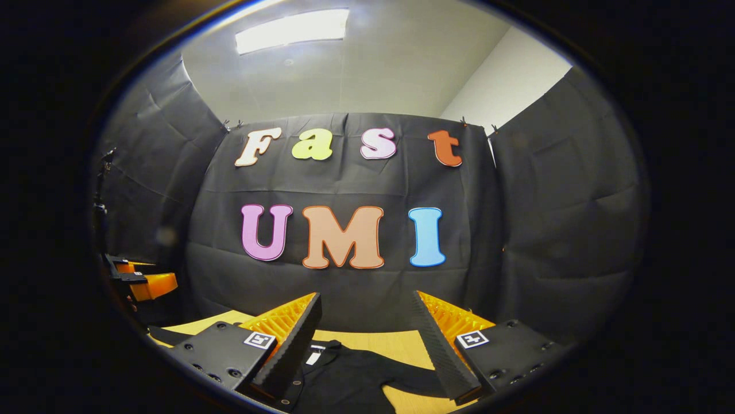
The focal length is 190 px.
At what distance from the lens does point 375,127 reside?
952mm

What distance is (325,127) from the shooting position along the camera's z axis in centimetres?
94.4

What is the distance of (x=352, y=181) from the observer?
85.9 cm

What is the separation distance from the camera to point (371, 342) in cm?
63.2

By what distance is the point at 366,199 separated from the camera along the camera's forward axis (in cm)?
83.6

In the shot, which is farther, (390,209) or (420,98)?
(420,98)

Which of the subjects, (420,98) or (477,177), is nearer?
(477,177)

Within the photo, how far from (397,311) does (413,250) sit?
0.31 m

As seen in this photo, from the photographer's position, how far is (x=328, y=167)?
2.894 feet

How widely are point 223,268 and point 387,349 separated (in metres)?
0.88

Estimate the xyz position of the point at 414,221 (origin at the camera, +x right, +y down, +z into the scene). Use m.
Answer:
(0.220, -0.022, 0.811)

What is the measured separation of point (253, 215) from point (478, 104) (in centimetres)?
208.0

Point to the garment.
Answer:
[344, 374]

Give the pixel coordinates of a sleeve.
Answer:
[413, 382]

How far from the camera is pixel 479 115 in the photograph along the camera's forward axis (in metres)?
1.21

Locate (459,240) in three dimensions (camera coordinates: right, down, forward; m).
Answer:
(0.435, 0.076, 0.791)

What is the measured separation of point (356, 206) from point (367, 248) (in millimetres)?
213

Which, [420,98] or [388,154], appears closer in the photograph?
[388,154]

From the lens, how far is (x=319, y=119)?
3.155 feet
